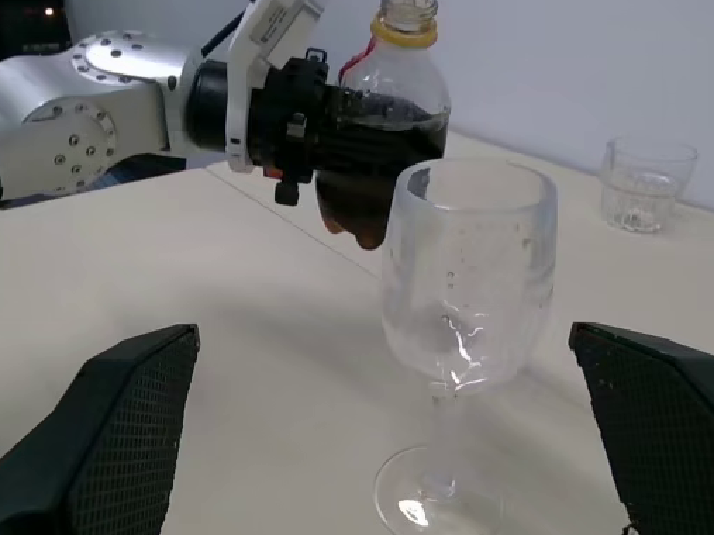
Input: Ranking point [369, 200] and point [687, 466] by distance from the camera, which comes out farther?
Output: Between point [369, 200] and point [687, 466], the more distant from the lens is point [369, 200].
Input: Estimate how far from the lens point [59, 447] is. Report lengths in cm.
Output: Along the camera's viewing axis, point [59, 447] is 6.0 centimetres out.
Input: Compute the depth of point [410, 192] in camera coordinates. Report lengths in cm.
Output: Measured from the camera, point [410, 192] is 21.6 centimetres away.
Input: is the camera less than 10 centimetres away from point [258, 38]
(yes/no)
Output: no
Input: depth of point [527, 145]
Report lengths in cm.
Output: The range from the camera to point [527, 145] is 79.9 centimetres.
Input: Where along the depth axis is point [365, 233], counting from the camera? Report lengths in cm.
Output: Along the camera's viewing axis, point [365, 233] is 31.6 centimetres out.
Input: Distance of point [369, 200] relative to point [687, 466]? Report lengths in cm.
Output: Point [369, 200] lies at a distance from point [687, 466] of about 23.7 centimetres.
